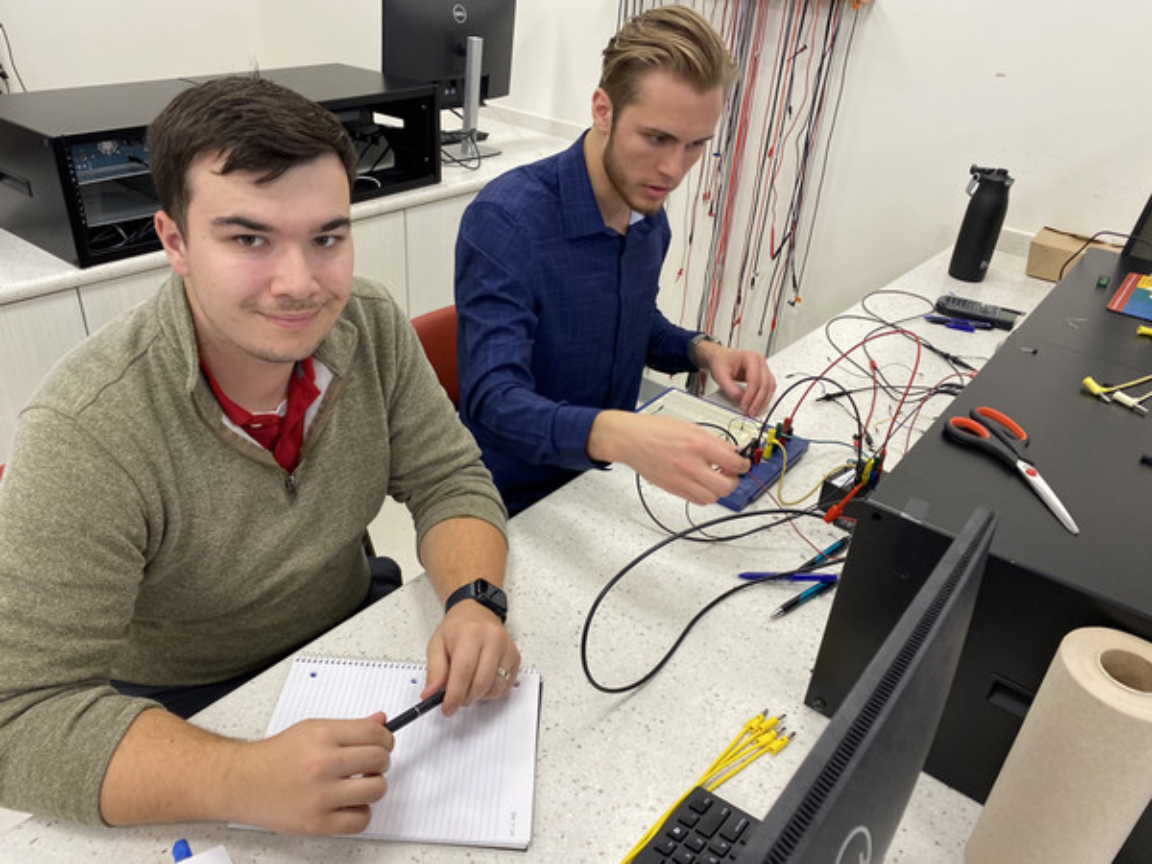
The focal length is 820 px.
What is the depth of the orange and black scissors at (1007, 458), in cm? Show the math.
Edges: (944, 424), (1078, 528)
Real size across the view ≈ 18.0 cm
Apparent size = √((1078 - 944)² + (528 - 424)²) = 170 px
Distance = focal length · real size / apparent size = 820 · 18.0 / 170 = 86.8 cm
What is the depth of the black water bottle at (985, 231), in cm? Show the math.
Edges: (993, 167), (968, 282)
Real size across the view ≈ 28.3 cm
Apparent size = √((993 - 968)² + (282 - 167)²) = 118 px
Distance = focal length · real size / apparent size = 820 · 28.3 / 118 = 196.7 cm
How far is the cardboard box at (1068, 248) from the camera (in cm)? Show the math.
Edges: (1031, 239), (1119, 251)
Real size across the view ≈ 22.2 cm
Apparent size = √((1119 - 1031)² + (251 - 239)²) = 89 px
Distance = focal length · real size / apparent size = 820 · 22.2 / 89 = 204.5 cm
